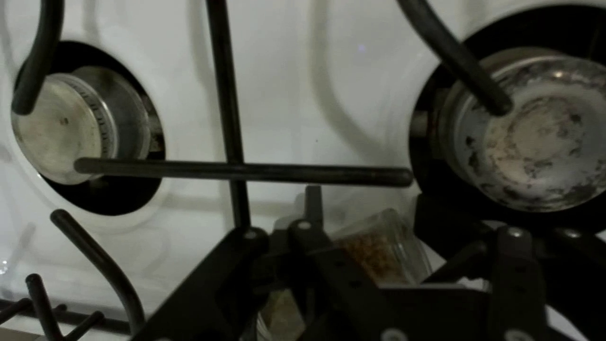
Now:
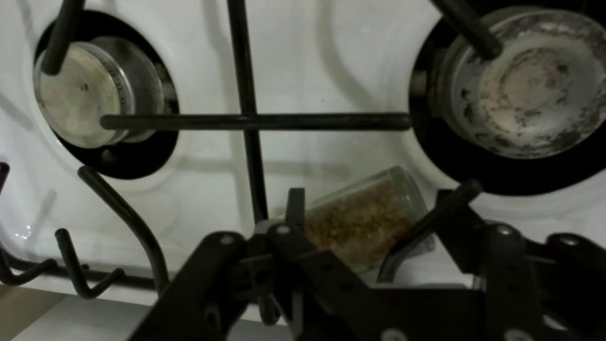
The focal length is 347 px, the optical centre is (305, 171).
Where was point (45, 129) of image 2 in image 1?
[24, 162]
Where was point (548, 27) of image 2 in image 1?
[560, 74]
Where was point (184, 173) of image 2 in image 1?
[170, 210]
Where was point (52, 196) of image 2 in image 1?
[31, 229]
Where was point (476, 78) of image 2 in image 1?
[482, 126]
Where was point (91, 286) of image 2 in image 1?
[65, 332]
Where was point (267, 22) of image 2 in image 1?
[259, 59]
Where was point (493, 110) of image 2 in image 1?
[500, 159]
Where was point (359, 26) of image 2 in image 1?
[355, 65]
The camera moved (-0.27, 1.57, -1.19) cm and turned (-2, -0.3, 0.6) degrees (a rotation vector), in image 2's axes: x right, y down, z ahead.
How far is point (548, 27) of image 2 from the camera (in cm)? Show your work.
In image 1: (560, 74)
Lens distortion: small
With the camera's turn undone = (560, 74) rotated by (2, 0.3, -0.6) degrees = (564, 58)
Shift in y = 58 − 27 = 31 px
Pixels from centre = 58 − 171 = -113 px
Depth = (focal length × move down − pixels from centre × move ahead) / shift = (347 × 1.57 − (-113) × (-1.19)) / 31 = (544.79 − 134.47) / 31 = 410.32 / 31 = 13.2 cm
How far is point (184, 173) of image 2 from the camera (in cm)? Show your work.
In image 1: (170, 210)
Lens distortion: small
With the camera's turn undone = (170, 210) rotated by (2, 0.3, -0.6) degrees = (173, 199)
Shift in y = 199 − 173 = 26 px
Pixels from centre = 199 − 171 = 28 px
Depth = (focal length × move down − pixels from centre × move ahead) / shift = (347 × 1.57 − 28 × (-1.19)) / 26 = (544.79 − (-33.32)) / 26 = 578.11 / 26 = 22.2 cm
